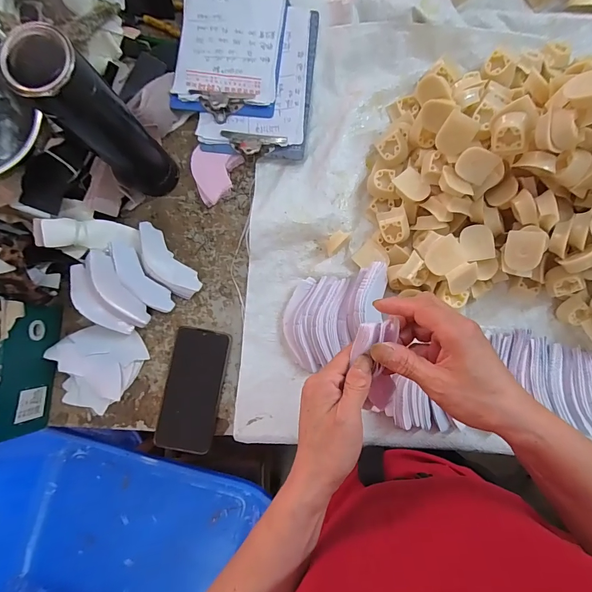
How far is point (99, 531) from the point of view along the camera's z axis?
75.0cm

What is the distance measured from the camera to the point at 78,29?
497 millimetres

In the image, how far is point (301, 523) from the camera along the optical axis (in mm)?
254

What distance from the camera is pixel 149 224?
0.516m

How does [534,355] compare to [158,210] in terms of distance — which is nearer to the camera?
[534,355]

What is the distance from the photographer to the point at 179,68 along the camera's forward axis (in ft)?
1.778

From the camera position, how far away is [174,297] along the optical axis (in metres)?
0.517

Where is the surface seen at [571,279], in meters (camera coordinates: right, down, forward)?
(0.350, -0.020, 0.425)

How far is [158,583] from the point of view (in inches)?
28.98

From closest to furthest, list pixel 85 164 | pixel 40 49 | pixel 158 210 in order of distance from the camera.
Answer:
pixel 40 49, pixel 85 164, pixel 158 210

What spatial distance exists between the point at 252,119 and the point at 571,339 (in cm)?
55.0

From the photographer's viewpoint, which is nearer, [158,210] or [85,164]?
[85,164]

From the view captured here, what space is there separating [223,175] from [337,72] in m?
0.229

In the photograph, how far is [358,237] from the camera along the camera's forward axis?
51.1 centimetres

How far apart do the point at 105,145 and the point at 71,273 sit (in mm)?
179

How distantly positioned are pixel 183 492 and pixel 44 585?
326 mm

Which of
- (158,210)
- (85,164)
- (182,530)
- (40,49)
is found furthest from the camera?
(182,530)

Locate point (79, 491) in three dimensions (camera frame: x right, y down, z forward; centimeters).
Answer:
(-44.1, 40.6, 75.7)

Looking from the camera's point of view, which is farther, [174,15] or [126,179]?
[174,15]

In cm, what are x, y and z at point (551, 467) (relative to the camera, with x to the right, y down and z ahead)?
(17.2, 11.5, 22.2)

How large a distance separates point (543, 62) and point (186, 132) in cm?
52.3

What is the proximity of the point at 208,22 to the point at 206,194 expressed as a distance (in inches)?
9.83

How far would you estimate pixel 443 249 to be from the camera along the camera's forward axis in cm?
43.5
